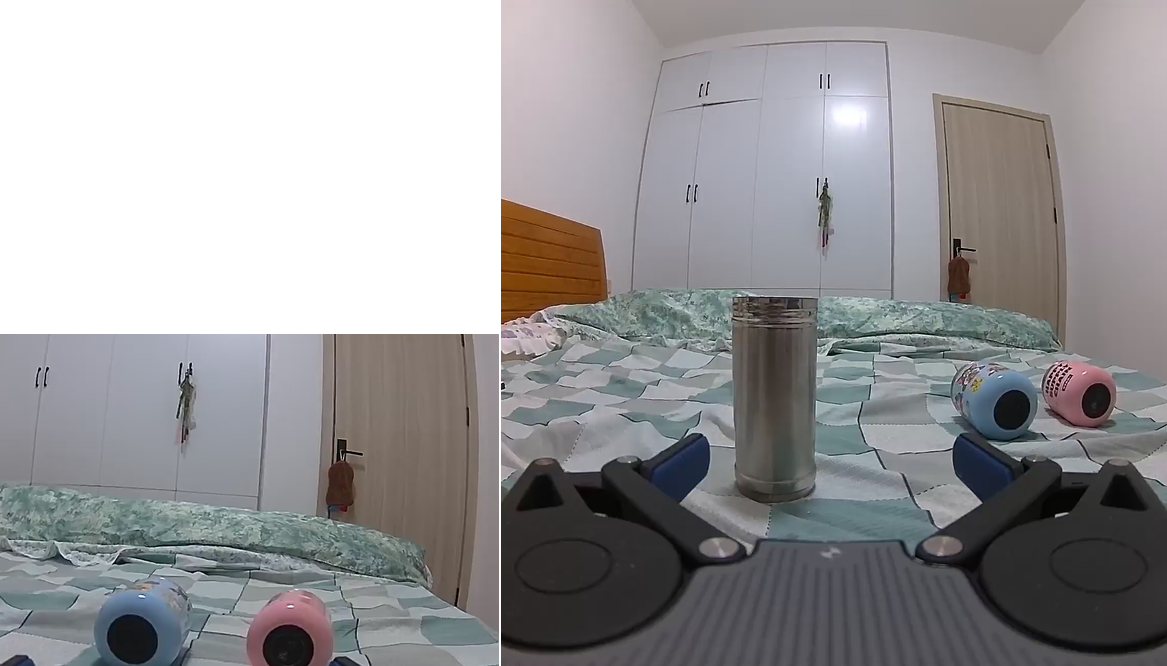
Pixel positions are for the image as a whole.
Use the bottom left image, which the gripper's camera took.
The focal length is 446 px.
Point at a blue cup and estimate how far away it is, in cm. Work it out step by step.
Position in the image: (140, 625)
Endpoints: (102, 607), (183, 642)
Size in pixels = sqrt((183 - 102)^2 + (642 - 607)^2) = 88 px
Real size: about 8.0 cm
Distance from the camera = focal length * real size / size in pixels = 446 * 8.0 / 88 = 40.5 cm
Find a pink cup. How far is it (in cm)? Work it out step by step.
Position in the image: (290, 637)
Endpoints: (247, 638), (333, 638)
Size in pixels = 333 - 247 = 86 px
Real size: about 8.0 cm
Distance from the camera = focal length * real size / size in pixels = 446 * 8.0 / 86 = 41.5 cm
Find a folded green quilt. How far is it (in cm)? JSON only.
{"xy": [158, 524], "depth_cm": 118.6}
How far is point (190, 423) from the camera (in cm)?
234.6
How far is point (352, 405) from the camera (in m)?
2.211
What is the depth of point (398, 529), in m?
2.215
